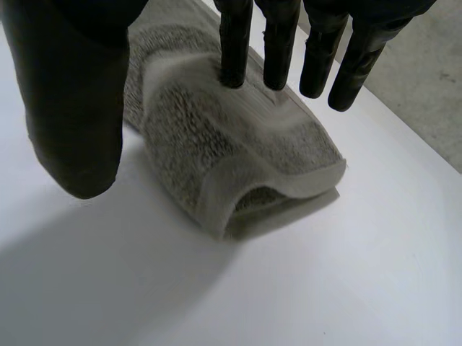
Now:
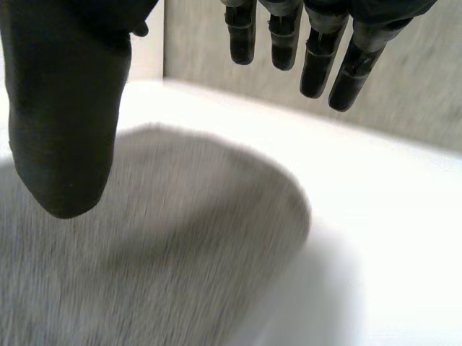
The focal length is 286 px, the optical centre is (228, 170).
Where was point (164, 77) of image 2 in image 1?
out of view
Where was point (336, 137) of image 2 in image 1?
out of view
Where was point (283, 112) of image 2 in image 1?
out of view
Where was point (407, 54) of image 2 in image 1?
out of view
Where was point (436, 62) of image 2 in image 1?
out of view
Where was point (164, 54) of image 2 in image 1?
out of view
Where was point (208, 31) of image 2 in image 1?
out of view
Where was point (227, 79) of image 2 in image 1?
out of view
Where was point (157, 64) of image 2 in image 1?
out of view
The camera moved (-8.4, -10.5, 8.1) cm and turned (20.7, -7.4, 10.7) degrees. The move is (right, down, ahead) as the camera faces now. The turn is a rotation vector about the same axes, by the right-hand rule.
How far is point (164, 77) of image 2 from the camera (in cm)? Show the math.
In image 1: out of view, so can't triangulate
Depth by eye ≈ 93.2 cm
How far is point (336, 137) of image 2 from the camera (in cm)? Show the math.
In image 1: out of view, so can't triangulate
Depth by eye ≈ 64.5 cm
